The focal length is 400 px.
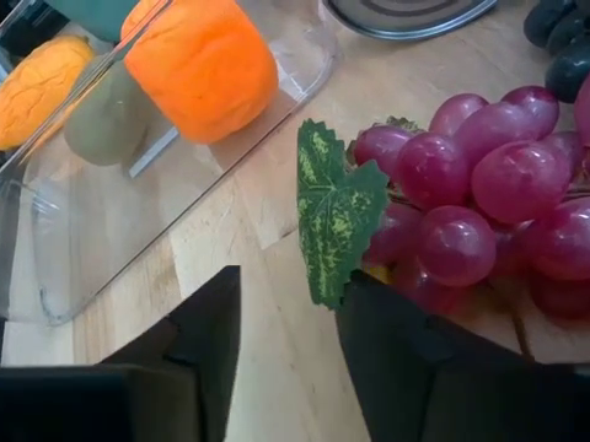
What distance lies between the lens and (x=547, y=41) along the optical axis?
139 millimetres

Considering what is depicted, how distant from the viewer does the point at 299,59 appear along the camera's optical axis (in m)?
0.22

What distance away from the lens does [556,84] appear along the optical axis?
0.415 ft

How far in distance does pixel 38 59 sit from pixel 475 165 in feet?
1.11

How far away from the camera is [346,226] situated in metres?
0.10

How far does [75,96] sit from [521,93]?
23.1 cm

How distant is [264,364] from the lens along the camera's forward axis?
15.2 cm

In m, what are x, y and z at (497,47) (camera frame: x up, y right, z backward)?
(0.068, 0.079, -0.164)

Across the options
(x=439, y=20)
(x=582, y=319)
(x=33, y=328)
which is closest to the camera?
(x=582, y=319)

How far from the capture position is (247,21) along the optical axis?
0.17 m

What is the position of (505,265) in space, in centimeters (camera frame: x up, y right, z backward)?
(-1.2, 5.5, -11.0)

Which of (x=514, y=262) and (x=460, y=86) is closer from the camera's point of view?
(x=514, y=262)

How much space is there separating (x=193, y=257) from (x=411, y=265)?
0.12m

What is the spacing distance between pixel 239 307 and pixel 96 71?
0.21 m

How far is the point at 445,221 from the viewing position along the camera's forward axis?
0.334ft

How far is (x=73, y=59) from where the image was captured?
30.6 centimetres

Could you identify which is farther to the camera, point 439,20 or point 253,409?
point 439,20

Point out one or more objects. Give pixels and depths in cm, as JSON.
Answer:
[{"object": "green leaf", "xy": [339, 227], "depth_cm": 9.7}]
